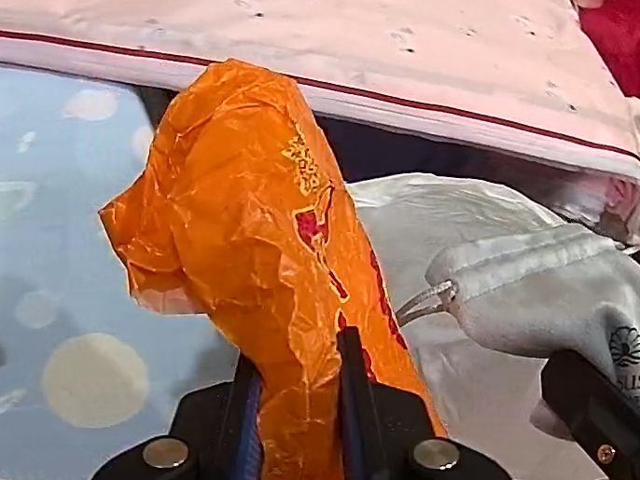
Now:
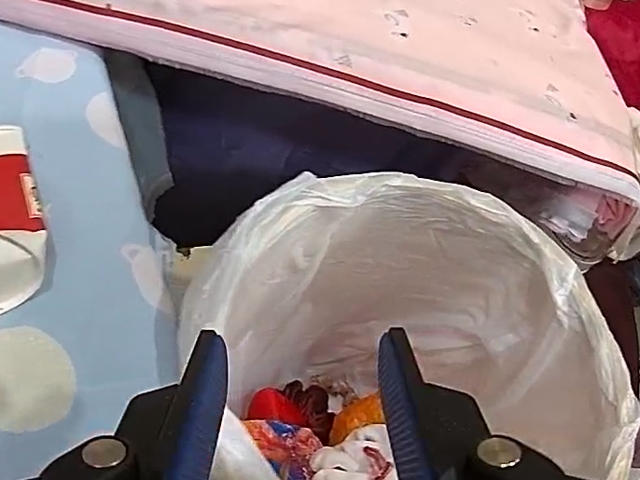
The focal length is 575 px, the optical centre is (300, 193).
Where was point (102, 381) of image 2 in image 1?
[171, 375]
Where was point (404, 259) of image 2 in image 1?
[432, 253]
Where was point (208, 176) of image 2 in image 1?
hidden
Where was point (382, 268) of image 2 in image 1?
[412, 264]
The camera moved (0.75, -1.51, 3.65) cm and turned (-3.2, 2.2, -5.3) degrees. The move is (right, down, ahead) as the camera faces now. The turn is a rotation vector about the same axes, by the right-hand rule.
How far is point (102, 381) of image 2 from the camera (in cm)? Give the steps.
In image 1: (171, 375)
Lens distortion: too large to triangulate
Depth by eye ≈ 23.7 cm
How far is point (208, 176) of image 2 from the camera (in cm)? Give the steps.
In image 1: hidden, so can't triangulate
Depth by eye ≈ 67.4 cm
